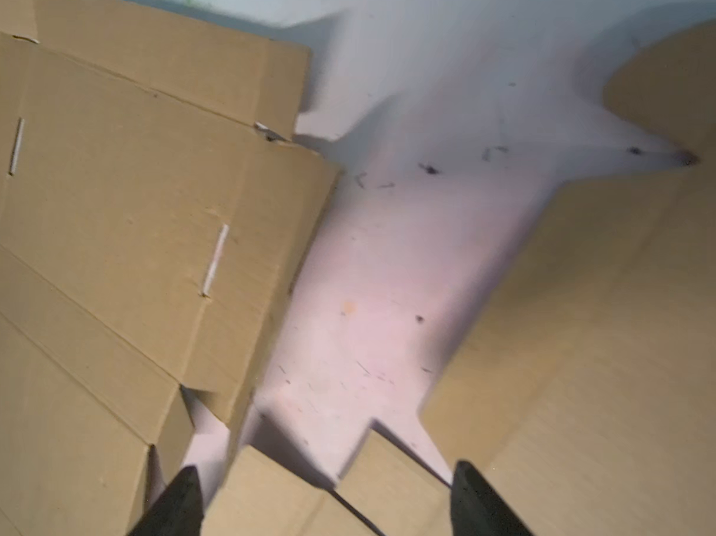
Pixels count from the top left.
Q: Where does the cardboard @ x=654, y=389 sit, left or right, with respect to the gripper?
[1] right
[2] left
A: [1] right
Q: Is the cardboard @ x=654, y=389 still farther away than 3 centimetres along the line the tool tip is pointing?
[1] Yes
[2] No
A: [1] Yes
